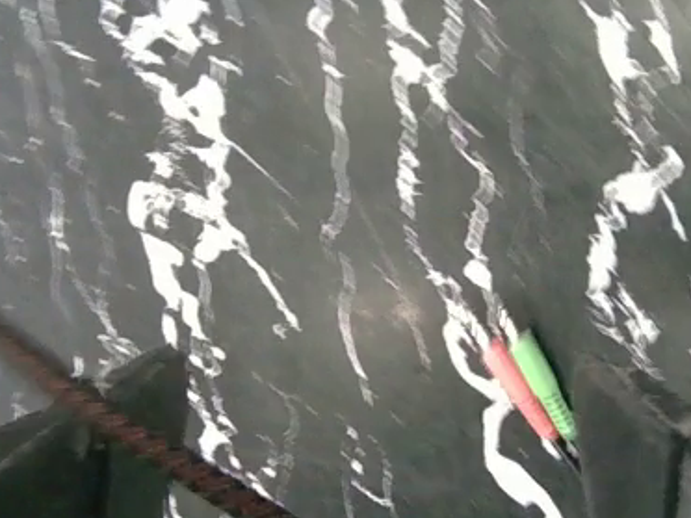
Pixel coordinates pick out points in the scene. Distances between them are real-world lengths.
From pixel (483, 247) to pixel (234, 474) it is 0.16 metres.
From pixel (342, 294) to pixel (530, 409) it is 0.08 metres.
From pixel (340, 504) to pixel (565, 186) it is 0.15 metres.
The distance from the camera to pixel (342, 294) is 0.29 metres.
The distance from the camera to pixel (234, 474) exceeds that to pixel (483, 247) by 0.09 metres.
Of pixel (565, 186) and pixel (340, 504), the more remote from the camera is pixel (340, 504).
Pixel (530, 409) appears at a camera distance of 0.25 metres.
